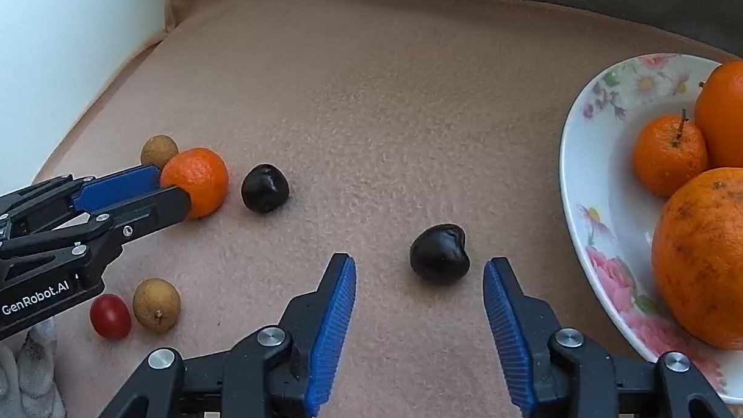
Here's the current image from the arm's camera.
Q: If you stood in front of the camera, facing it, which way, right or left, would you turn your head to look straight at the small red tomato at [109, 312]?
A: right
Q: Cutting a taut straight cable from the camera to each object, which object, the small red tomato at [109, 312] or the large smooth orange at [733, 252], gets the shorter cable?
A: the large smooth orange
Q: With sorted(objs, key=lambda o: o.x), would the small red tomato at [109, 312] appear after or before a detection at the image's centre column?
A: before
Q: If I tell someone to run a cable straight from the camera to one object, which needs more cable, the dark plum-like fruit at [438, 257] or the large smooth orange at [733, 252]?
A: the dark plum-like fruit
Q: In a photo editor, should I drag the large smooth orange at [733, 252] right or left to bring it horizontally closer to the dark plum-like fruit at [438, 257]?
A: left
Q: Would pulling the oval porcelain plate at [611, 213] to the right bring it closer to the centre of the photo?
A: no
